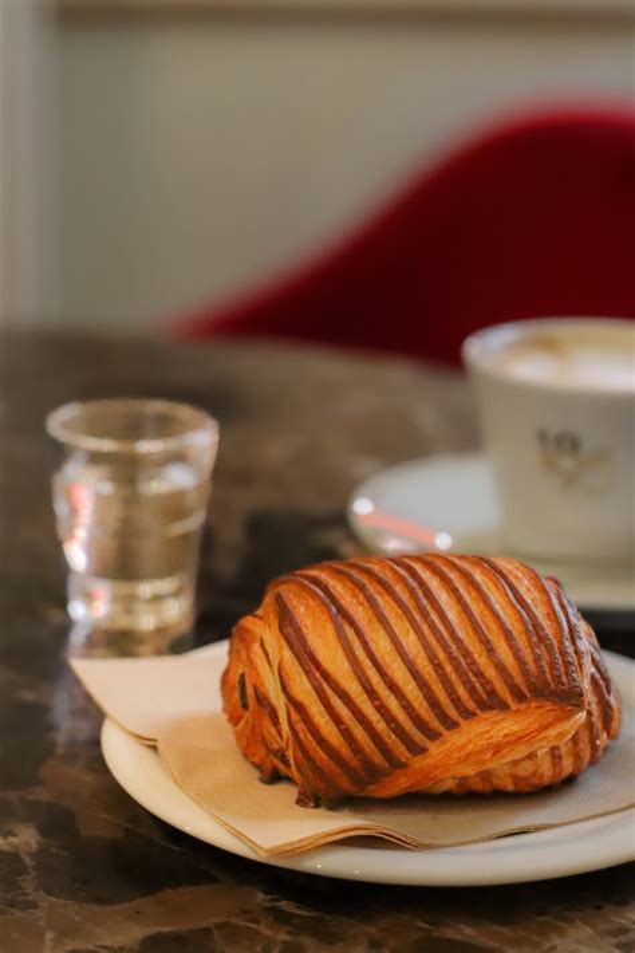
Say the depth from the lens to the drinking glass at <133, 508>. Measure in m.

0.866 m.

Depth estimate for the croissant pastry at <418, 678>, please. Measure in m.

0.655 m.

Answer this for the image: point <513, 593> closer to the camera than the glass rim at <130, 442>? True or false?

True.

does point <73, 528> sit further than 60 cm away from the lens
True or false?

True.

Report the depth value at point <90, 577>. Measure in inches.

33.4 in.

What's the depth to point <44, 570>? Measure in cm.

89.3 cm.

